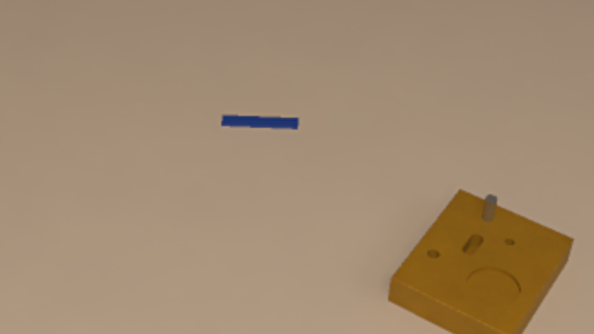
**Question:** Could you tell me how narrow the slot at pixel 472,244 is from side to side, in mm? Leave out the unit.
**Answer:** 9

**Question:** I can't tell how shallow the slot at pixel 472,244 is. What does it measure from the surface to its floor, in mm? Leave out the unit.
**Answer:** 11

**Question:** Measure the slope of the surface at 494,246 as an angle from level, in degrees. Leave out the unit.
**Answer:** 0

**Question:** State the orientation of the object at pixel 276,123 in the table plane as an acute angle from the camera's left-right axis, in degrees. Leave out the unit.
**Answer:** 1

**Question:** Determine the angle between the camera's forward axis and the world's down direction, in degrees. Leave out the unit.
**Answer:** 47

